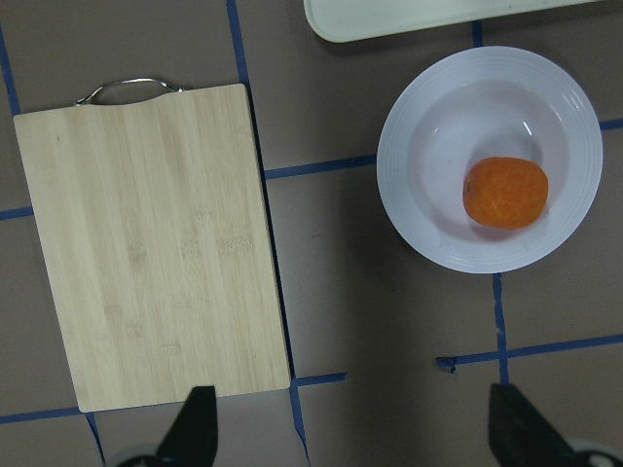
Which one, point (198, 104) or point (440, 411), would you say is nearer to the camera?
point (198, 104)

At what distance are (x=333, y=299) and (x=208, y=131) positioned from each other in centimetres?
22.3

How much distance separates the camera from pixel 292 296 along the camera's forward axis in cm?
50.0

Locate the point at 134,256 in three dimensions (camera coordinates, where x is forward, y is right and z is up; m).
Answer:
(0.485, -0.193, -0.023)

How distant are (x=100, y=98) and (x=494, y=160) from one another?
1.313ft

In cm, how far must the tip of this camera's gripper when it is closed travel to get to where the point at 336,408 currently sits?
38.8

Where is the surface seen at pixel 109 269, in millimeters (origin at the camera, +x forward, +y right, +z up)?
(487, -221, -37)

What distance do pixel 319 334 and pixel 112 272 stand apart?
236 millimetres

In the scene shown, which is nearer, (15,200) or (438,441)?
(15,200)

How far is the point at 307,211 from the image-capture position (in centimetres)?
48.5

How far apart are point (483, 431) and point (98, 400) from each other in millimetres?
444

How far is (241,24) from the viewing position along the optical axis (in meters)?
0.45

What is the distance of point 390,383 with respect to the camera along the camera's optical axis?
0.52 meters

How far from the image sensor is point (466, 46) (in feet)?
1.51

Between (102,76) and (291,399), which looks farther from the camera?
(291,399)

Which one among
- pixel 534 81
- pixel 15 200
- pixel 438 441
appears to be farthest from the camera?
pixel 438 441

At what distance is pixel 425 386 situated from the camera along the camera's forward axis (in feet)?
1.70

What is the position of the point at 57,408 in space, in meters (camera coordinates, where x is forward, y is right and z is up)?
(0.522, -0.297, -0.201)

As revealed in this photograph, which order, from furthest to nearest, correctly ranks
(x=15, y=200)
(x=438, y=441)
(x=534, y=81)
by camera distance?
(x=438, y=441)
(x=15, y=200)
(x=534, y=81)

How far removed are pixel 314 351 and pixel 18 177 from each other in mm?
370

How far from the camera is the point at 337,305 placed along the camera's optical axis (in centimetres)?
50.2

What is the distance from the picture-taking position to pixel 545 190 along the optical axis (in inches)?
16.52

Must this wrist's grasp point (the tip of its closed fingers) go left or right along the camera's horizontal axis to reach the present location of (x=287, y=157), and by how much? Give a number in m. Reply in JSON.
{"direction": "left", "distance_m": 0.040}

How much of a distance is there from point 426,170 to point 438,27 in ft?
0.47

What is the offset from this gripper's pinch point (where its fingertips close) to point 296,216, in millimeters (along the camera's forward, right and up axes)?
(326, -32, 78)

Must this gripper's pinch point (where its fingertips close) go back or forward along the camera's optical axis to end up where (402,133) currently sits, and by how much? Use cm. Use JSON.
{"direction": "forward", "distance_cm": 28.3}

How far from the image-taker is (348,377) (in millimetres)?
515
